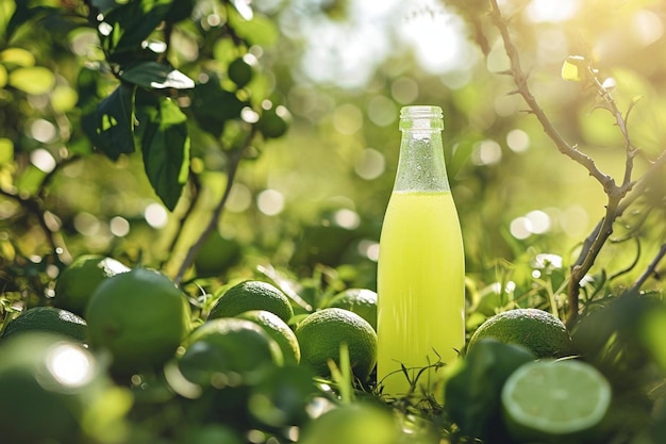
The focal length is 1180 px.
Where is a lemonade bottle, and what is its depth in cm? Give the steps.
Position in the image: (419, 262)
Edge pixels: (417, 390), (423, 107)
Span in pixels = sqrt((423 - 417)**2 + (390 - 107)**2) = 283 px
Actual span ~ 19.4 cm
Depth = focal length * actual span / span in pixels = 1180 * 19.4 / 283 = 80.9 cm
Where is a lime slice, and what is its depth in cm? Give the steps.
Position in the image: (554, 399)
Edge pixels: (503, 408), (610, 390)
Span in pixels = sqrt((610 - 503)**2 + (408 - 390)**2) = 109 px
Actual span ~ 5.9 cm
Depth = focal length * actual span / span in pixels = 1180 * 5.9 / 109 = 63.9 cm
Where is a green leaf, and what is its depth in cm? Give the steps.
Position in the image: (164, 146)
Edge pixels: (156, 98), (173, 208)
Span in pixels = sqrt((173 - 156)**2 + (208 - 98)**2) = 111 px
Actual span ~ 8.1 cm
Depth = focal length * actual span / span in pixels = 1180 * 8.1 / 111 = 86.1 cm
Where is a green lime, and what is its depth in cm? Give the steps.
Position in the image: (528, 332)
Edge pixels: (479, 326), (570, 339)
Span in pixels = sqrt((570 - 479)**2 + (339 - 326)**2) = 92 px
Actual span ~ 6.0 cm
Depth = focal length * actual span / span in pixels = 1180 * 6.0 / 92 = 77.0 cm
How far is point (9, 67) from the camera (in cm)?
98.8
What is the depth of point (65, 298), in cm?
84.3
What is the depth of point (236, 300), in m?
0.80
